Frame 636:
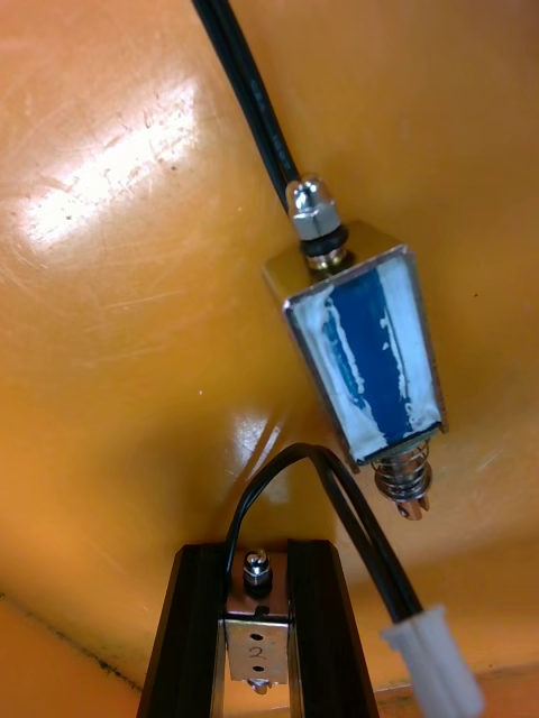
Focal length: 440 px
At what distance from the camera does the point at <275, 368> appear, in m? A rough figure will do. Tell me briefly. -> The depth of the point at <275, 368> is 0.07m.
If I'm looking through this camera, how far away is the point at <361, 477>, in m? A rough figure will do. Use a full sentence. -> By my estimate, the point at <361, 477> is 0.09m from the camera.
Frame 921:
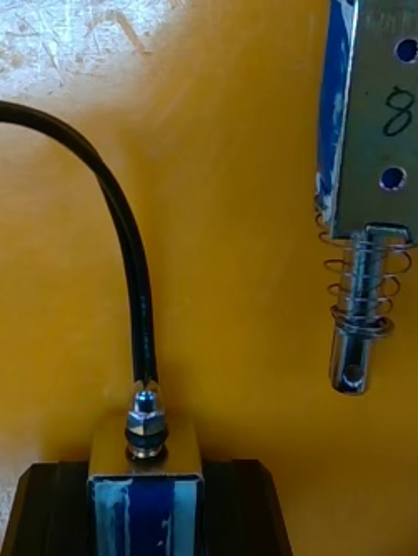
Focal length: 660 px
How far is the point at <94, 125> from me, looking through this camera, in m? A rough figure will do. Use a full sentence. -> In this image, the depth of the point at <94, 125> is roughly 0.09m.
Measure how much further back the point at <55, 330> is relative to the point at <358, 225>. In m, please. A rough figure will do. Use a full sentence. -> The additional distance from the camera to the point at <55, 330>, beyond the point at <358, 225>, is 0.02m.
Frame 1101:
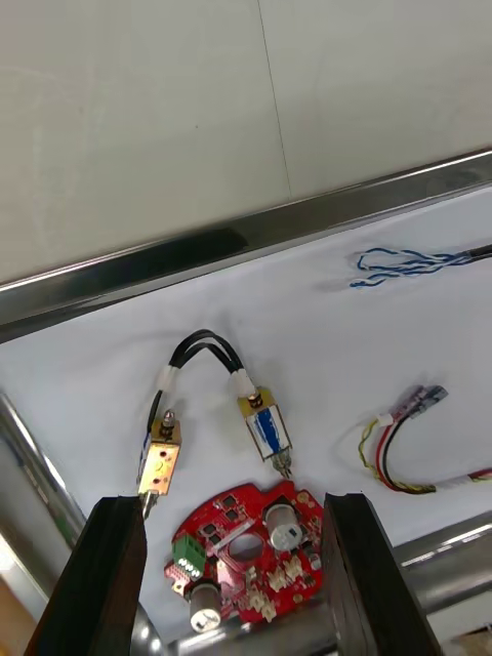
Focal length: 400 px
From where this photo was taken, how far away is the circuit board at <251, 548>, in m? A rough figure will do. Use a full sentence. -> The distance between the lens and the circuit board at <251, 548> is 0.22m.
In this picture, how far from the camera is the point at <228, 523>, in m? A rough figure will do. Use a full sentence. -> From where the picture was taken, the point at <228, 523> is about 0.21m away.
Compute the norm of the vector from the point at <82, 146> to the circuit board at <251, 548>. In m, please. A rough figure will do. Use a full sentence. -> The segment joining the point at <82, 146> and the circuit board at <251, 548> has a length of 0.21m.
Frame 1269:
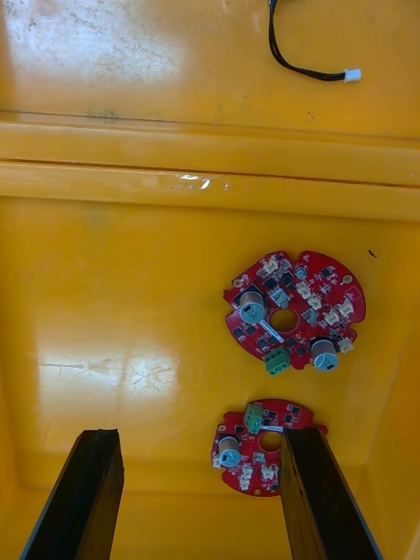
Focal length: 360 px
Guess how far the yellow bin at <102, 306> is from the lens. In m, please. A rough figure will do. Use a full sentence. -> In this image, the depth of the yellow bin at <102, 306> is roughly 0.25m.
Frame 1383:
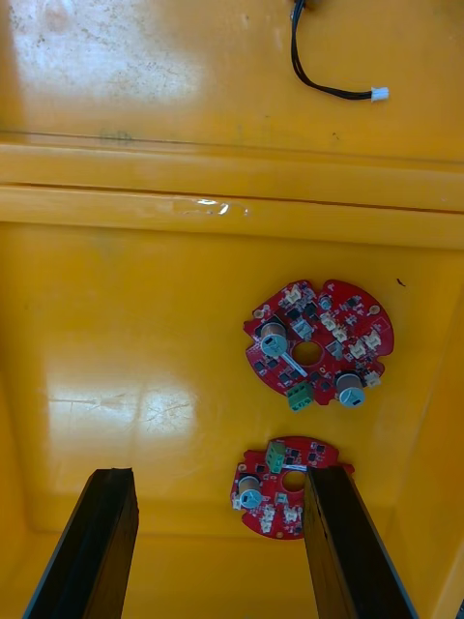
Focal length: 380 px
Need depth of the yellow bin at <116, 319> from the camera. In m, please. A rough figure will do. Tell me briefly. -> The yellow bin at <116, 319> sits 0.25m from the camera.
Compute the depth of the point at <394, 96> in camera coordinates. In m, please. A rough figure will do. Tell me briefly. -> The point at <394, 96> lies at roughly 0.20m from the camera.
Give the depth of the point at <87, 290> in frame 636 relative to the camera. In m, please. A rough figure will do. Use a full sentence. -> The range from the camera to the point at <87, 290> in frame 636 is 0.07m.
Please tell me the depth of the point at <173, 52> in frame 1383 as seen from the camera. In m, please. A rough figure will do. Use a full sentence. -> The point at <173, 52> in frame 1383 appears at a camera distance of 0.19m.
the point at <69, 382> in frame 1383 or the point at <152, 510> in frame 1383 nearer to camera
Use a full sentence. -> Weighing the point at <69, 382> in frame 1383 against the point at <152, 510> in frame 1383 for camera distance, the nearer is the point at <69, 382> in frame 1383.
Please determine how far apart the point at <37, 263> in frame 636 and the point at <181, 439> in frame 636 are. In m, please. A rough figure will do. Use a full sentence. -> The Euclidean distance from the point at <37, 263> in frame 636 to the point at <181, 439> in frame 636 measures 0.04m.
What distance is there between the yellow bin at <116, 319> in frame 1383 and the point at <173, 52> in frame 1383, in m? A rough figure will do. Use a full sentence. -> A straight line from the yellow bin at <116, 319> in frame 1383 to the point at <173, 52> in frame 1383 would be 0.16m long.
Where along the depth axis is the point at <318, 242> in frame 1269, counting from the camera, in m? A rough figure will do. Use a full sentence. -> The point at <318, 242> in frame 1269 has a depth from the camera of 0.23m.
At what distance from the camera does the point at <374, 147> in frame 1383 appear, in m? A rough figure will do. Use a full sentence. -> The point at <374, 147> in frame 1383 is at a depth of 0.21m.
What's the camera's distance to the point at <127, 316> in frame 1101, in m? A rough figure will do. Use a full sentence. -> The camera is separated from the point at <127, 316> in frame 1101 by 0.16m.
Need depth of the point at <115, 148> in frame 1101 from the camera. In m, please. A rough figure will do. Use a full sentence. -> The camera is separated from the point at <115, 148> in frame 1101 by 0.14m.
